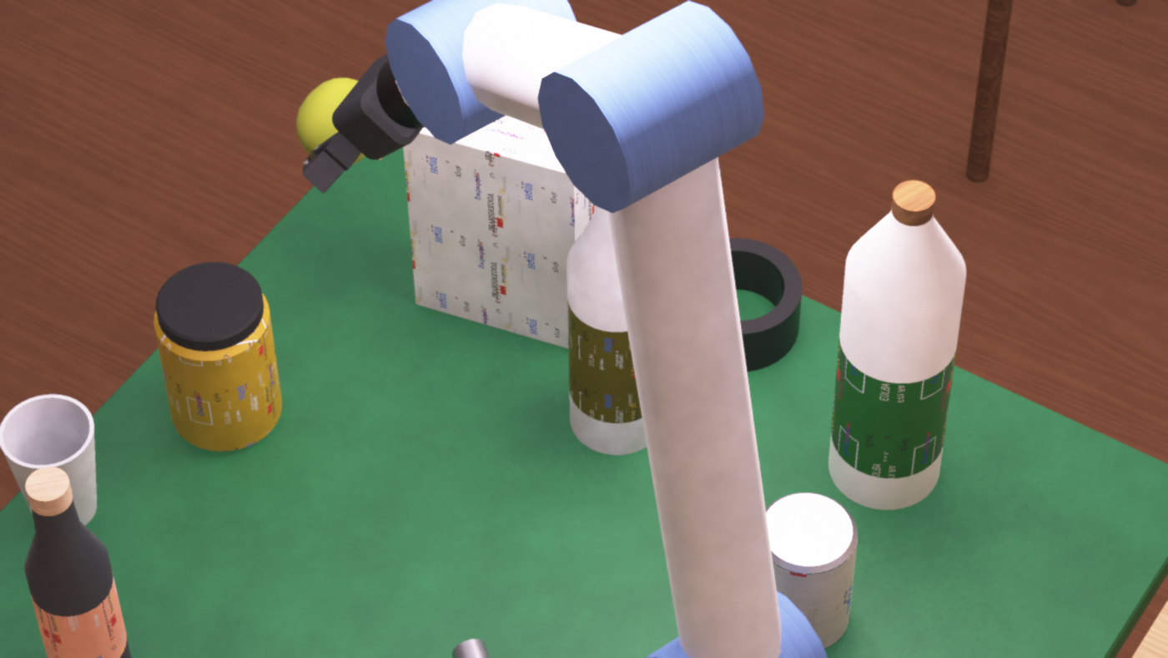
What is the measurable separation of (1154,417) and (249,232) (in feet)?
3.573

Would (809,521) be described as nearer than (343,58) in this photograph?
Yes

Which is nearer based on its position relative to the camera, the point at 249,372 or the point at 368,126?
the point at 368,126

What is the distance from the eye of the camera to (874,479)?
224.7 centimetres

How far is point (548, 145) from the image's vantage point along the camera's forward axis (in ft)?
7.360

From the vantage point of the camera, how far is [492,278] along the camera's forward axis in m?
2.353

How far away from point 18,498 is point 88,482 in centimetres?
8.5

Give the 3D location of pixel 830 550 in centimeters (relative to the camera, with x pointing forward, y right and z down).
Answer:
(211.2, 17.9, 16.1)

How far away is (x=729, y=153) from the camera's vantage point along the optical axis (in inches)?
140.64

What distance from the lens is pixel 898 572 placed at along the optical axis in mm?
2234

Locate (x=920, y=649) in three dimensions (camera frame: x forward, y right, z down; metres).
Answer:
(2.187, 0.253, 0.241)

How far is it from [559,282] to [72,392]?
1162mm

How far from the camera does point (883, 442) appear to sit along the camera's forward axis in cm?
221.1

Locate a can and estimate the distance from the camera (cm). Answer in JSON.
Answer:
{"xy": [814, 559], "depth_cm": 210.7}

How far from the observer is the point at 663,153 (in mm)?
1672

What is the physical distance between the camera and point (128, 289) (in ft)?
11.272

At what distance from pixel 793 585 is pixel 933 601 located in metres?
0.152

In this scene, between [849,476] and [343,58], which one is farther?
[343,58]
